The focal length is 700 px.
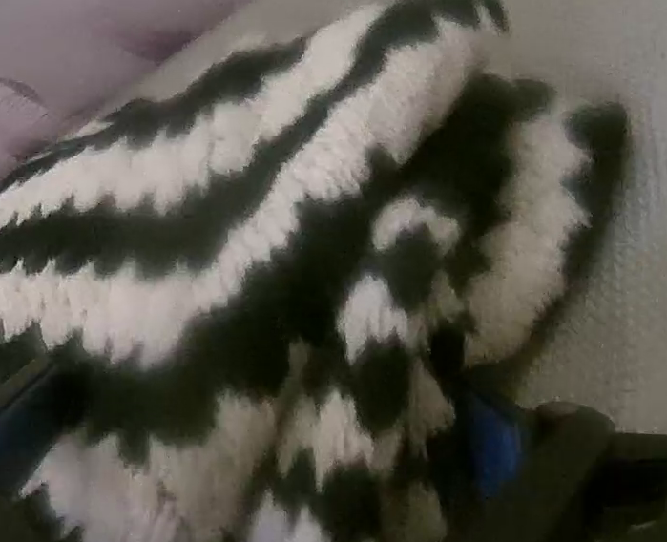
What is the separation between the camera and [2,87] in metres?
0.568

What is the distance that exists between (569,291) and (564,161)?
2.9 centimetres

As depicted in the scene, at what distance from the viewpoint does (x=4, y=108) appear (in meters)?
0.608

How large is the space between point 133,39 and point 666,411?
455 mm

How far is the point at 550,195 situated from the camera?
140 mm

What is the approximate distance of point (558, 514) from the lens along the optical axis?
0.230 feet

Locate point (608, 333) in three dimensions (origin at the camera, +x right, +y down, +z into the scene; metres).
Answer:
(0.060, 0.015, 0.146)

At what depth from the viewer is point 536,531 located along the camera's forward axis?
0.221 ft

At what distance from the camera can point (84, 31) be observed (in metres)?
0.477

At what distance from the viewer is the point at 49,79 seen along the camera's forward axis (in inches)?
20.77

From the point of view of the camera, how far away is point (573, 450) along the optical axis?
0.082 metres

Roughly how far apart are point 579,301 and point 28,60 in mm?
494

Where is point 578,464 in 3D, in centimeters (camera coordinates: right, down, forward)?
(2.9, 2.3, 7.9)

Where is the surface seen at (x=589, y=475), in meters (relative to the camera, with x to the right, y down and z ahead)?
(0.030, 0.024, 0.077)

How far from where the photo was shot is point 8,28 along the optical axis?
474mm
